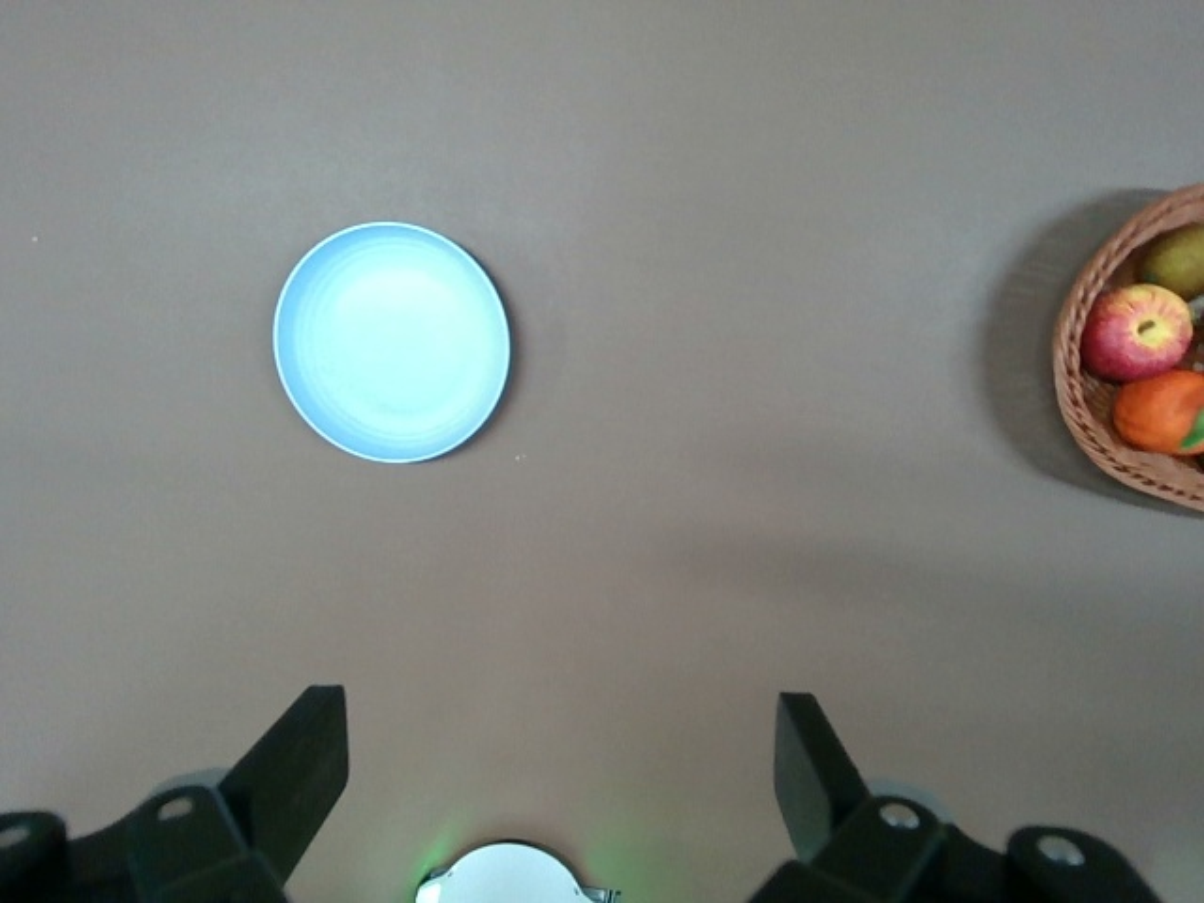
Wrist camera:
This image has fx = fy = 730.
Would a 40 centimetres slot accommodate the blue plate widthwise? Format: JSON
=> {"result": true}
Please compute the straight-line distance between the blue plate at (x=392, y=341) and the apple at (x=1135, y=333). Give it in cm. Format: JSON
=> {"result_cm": 58.6}
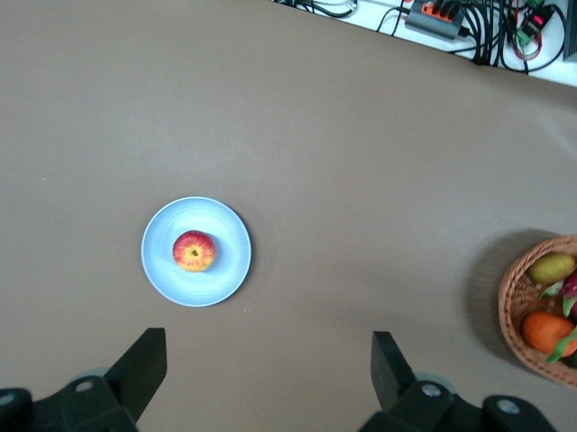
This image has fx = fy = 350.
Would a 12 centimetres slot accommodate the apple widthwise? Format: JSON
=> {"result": true}
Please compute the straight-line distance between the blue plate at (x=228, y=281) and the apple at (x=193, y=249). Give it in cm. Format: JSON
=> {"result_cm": 9.7}
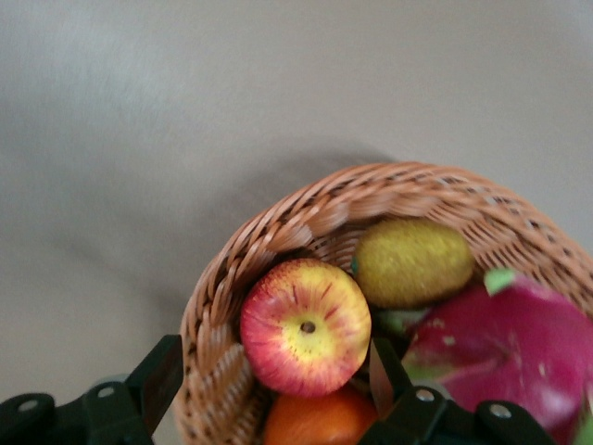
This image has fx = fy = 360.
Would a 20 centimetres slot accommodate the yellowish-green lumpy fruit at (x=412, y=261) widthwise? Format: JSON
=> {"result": true}
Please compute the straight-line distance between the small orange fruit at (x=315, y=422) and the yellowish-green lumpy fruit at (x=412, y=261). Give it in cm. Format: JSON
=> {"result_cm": 9.8}
